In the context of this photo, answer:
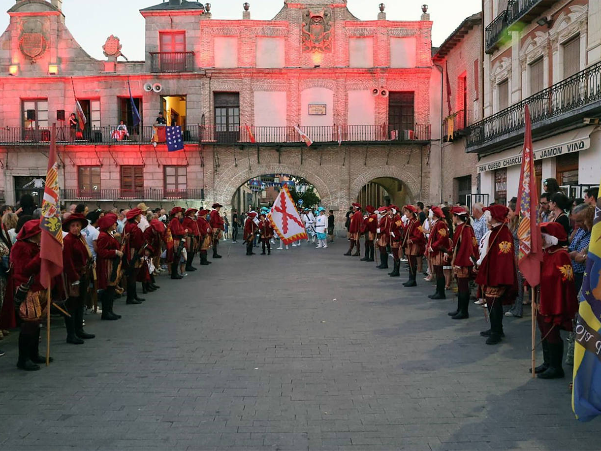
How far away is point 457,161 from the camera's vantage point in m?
27.8

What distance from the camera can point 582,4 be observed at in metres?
15.4

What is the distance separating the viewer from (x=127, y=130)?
3160cm

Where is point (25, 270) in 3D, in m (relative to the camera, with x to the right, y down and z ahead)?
(-3.34, 0.54, 6.47)

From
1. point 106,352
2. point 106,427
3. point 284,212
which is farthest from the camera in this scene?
point 284,212

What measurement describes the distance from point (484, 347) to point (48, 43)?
32.2m

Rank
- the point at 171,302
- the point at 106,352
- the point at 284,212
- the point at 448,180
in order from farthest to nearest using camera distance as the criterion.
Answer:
the point at 448,180, the point at 284,212, the point at 171,302, the point at 106,352

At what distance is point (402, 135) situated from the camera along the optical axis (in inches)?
1258

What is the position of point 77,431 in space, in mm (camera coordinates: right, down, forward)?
(-1968, 1814, 4700)

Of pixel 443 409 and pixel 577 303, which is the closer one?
pixel 443 409

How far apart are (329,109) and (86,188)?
1522cm

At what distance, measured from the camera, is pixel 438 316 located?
377 inches

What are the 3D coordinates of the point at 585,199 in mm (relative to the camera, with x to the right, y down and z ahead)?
(4123, -381, 7872)

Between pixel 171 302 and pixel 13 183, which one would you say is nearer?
pixel 171 302

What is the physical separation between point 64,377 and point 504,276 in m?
5.71

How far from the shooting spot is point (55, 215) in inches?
263

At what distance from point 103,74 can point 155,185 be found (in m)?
7.20

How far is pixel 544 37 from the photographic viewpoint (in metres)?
17.7

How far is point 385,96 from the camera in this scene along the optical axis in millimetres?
31808

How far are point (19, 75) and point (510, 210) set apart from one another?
102 ft

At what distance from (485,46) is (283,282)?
14.9 meters

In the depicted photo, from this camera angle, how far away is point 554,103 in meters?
16.6

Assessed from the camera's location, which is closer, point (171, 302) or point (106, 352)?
point (106, 352)
